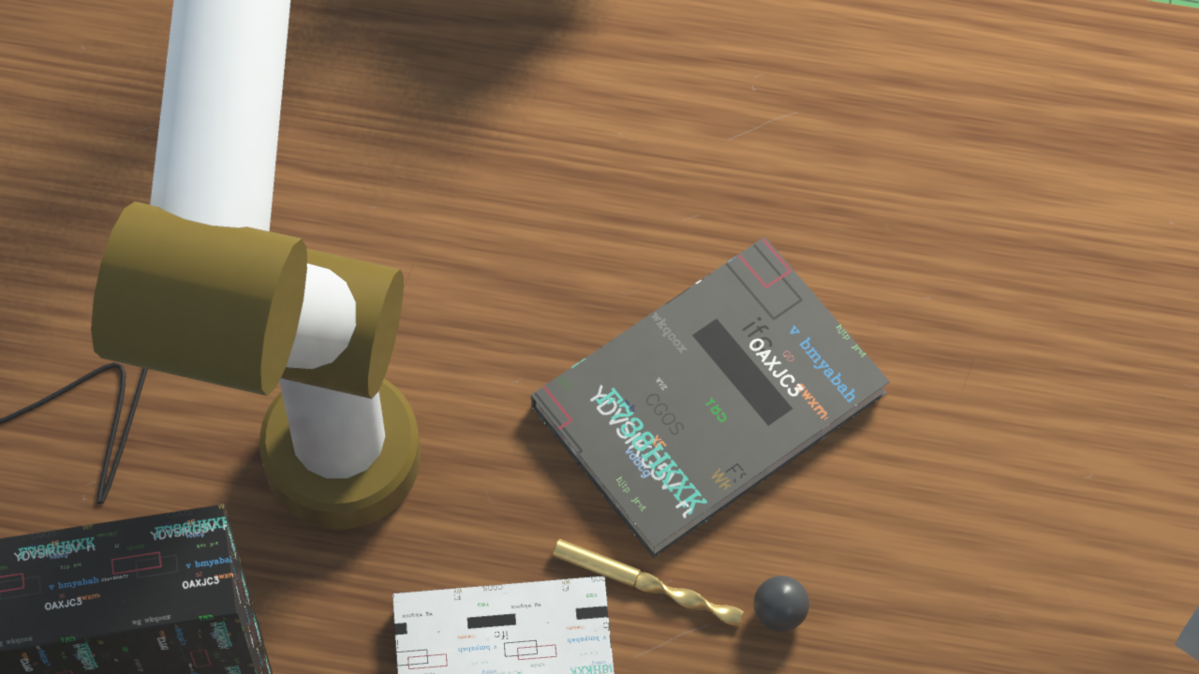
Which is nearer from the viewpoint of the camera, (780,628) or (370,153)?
(780,628)

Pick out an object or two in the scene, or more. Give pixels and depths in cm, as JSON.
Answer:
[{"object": "ball", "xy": [781, 603], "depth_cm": 170.4}]

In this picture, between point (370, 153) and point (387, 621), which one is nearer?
point (387, 621)

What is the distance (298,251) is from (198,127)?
7.5 centimetres

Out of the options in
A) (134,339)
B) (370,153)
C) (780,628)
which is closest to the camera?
(134,339)

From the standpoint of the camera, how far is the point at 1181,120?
1.877m

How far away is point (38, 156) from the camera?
185.9cm

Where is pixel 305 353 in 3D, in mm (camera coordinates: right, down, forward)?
(-146, 8, 1475)

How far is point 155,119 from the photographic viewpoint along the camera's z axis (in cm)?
187.1

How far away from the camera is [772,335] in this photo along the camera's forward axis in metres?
1.791

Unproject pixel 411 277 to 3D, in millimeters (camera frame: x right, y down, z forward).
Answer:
(-116, -37, 1825)

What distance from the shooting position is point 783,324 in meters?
1.794

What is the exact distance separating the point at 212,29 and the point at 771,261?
0.544 meters

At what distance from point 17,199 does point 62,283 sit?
0.216ft

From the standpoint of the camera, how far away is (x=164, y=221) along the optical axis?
4.264 feet

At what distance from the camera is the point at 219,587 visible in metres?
1.420

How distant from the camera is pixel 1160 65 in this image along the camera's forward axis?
189.4cm

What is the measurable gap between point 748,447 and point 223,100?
0.525 meters
